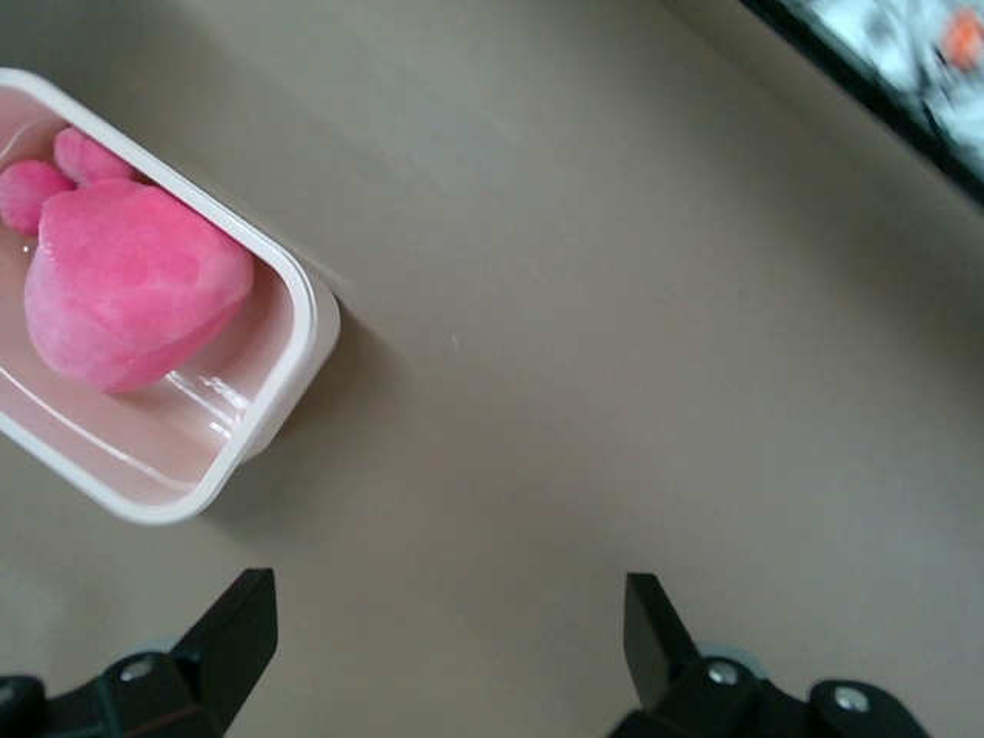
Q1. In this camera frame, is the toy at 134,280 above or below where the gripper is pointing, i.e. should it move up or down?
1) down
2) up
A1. 2

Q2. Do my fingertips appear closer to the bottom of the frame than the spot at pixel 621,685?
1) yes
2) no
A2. 2

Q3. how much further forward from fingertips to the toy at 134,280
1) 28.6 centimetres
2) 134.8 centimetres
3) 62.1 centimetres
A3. 1

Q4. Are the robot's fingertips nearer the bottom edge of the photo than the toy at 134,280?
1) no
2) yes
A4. 2

